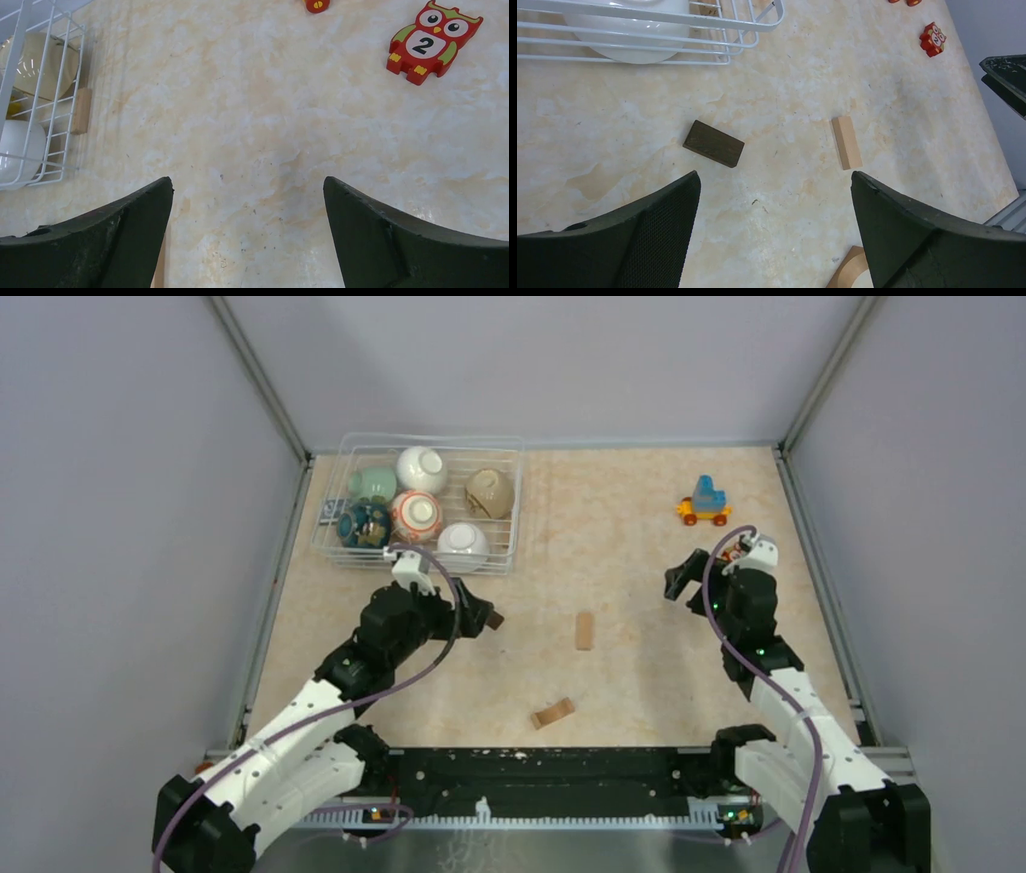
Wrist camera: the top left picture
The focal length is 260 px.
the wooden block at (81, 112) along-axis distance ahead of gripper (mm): 228
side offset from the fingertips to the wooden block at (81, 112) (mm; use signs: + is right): -274
